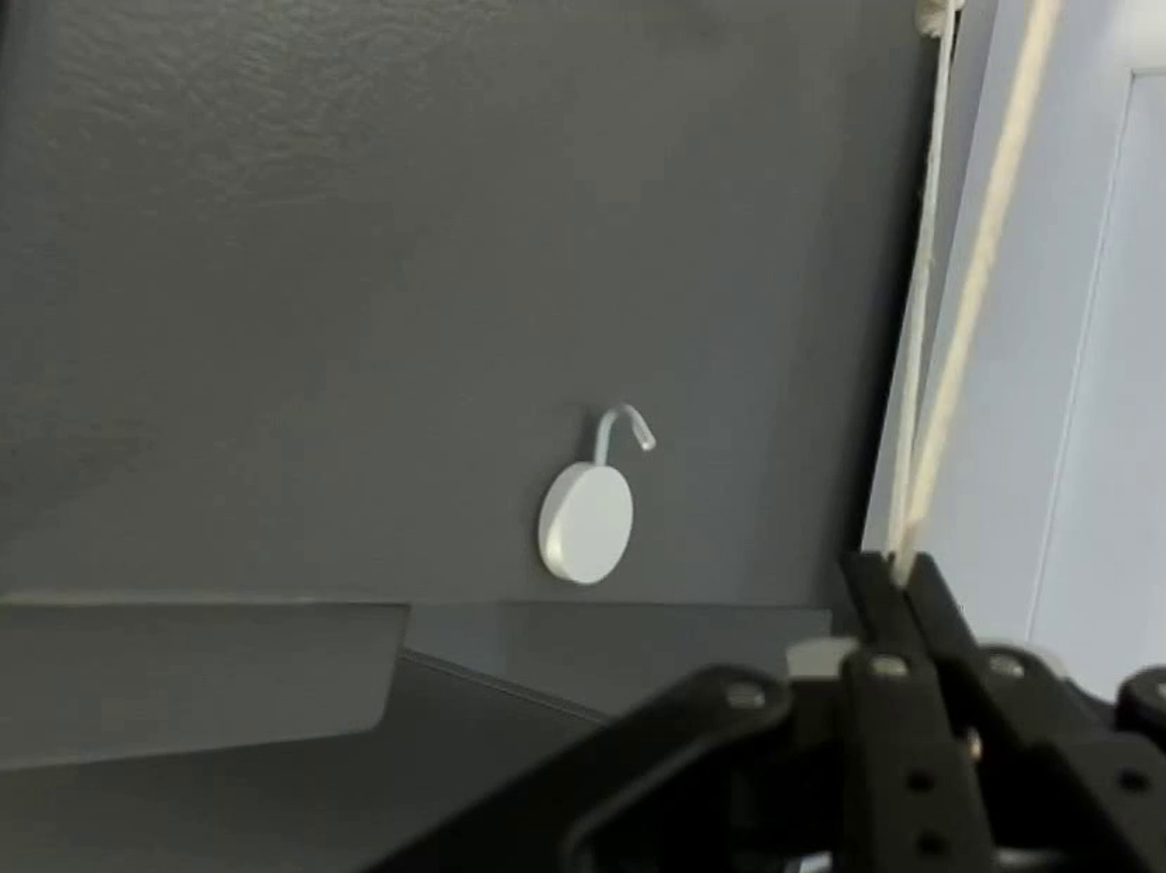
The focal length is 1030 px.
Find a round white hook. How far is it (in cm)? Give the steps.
Position in the image: (587, 523)
Edges: (568, 580), (619, 405)
Apparent span = sqrt((619 - 568)^2 + (580 - 405)^2) = 182 px
True span: about 5.2 cm
Distance from the camera = focal length * true span / apparent span = 1030 * 5.2 / 182 = 29.4 cm
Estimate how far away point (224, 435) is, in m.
0.198
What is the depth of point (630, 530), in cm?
31.6
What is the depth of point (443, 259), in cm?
23.5
